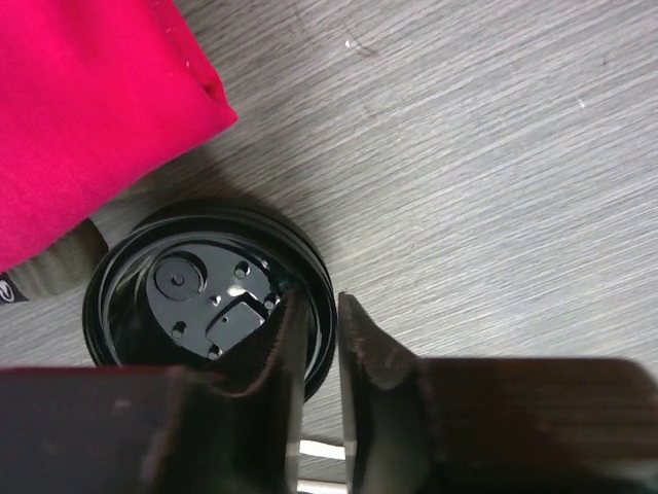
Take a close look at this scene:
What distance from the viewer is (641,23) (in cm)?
13.4

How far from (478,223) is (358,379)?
0.12 metres

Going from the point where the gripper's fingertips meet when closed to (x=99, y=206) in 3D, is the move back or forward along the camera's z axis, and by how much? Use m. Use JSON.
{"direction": "back", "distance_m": 0.041}

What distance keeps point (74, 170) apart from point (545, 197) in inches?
6.55

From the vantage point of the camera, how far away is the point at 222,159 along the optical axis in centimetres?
15.3

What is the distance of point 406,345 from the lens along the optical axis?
0.680ft

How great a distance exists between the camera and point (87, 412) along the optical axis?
0.03 m

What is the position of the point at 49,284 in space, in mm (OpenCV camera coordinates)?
(-90, 11, 129)

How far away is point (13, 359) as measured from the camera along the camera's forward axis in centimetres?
20.2

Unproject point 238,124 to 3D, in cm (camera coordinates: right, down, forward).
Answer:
(-3.4, -4.6, 14.7)

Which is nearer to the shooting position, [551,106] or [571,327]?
[551,106]

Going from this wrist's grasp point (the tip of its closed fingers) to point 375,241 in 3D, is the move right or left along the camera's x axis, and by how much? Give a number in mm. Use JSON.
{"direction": "right", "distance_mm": 23}

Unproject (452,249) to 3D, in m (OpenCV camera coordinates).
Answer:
(0.054, 0.000, 0.178)

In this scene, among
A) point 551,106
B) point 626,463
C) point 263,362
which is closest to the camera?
point 626,463

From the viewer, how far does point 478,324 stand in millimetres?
202

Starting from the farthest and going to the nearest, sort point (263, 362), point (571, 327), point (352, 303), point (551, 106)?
1. point (571, 327)
2. point (551, 106)
3. point (352, 303)
4. point (263, 362)

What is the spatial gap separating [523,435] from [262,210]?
13.7cm

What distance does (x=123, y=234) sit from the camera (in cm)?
16.8

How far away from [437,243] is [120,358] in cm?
13.7

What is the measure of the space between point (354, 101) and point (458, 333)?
127 millimetres

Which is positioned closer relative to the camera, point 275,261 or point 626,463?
point 626,463

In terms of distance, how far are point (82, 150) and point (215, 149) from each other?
62 millimetres

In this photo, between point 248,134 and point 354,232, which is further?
point 354,232

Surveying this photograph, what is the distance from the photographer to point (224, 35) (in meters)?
0.13

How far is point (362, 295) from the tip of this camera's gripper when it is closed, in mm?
45

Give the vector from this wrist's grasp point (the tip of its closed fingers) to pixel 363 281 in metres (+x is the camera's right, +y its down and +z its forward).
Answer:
(0.019, -0.003, 0.036)

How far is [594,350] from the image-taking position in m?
0.21
